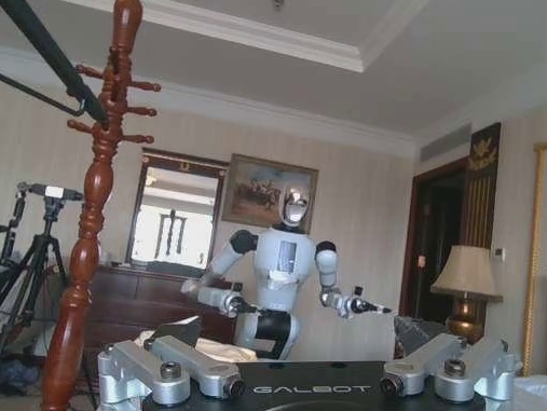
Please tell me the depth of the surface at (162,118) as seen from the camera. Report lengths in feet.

12.5 ft

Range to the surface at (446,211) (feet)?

13.1 ft

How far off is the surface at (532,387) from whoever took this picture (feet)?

5.9 ft

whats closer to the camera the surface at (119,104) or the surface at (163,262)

The surface at (119,104)

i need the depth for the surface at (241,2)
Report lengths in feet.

9.0 ft

